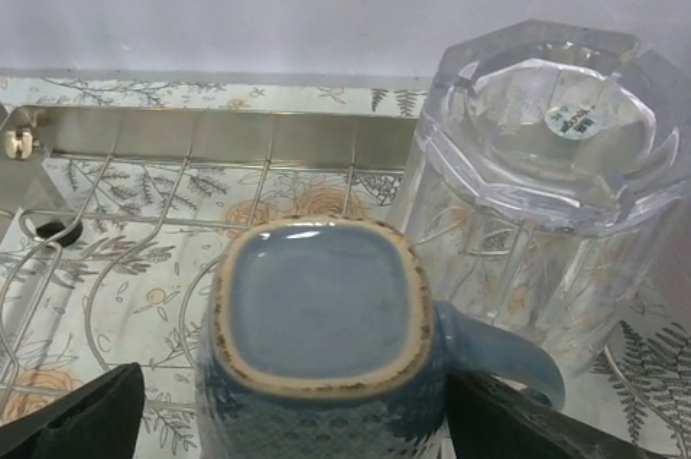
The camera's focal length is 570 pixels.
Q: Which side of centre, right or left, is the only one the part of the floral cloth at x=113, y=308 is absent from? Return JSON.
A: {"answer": "right"}
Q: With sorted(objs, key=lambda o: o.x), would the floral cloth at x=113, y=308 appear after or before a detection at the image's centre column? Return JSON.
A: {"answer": "before"}
